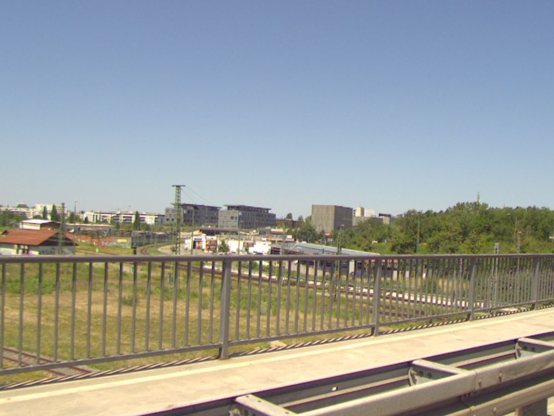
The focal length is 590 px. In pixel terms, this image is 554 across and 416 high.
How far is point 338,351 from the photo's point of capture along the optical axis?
4530cm

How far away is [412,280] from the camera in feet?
25.5

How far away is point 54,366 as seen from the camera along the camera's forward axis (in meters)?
38.8

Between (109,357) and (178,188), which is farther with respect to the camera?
(178,188)

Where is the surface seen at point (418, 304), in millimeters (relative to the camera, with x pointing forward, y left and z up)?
(7846, -1917, -1249)

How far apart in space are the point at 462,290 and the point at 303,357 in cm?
3508

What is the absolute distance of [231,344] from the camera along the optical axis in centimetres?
4637

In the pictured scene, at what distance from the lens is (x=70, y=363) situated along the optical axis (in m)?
39.4

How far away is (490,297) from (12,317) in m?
53.5

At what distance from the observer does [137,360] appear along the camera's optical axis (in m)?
39.3

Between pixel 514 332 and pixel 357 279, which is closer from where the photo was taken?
pixel 357 279

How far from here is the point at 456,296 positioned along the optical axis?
8.53 metres

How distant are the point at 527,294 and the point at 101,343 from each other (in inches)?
1542

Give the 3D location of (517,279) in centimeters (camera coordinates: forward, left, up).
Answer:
(976, -405, -116)

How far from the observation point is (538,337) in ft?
24.9

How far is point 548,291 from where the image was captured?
35.4ft

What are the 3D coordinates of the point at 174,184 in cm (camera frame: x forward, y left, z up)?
(7635, 1330, 284)

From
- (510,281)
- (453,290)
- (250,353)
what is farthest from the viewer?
(250,353)

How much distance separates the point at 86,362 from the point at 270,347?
43.2 ft

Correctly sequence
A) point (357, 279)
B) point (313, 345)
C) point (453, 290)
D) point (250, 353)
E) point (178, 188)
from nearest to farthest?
point (357, 279)
point (453, 290)
point (250, 353)
point (313, 345)
point (178, 188)

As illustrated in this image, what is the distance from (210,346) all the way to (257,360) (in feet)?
18.7

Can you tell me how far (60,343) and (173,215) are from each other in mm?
33251

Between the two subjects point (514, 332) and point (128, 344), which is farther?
point (128, 344)
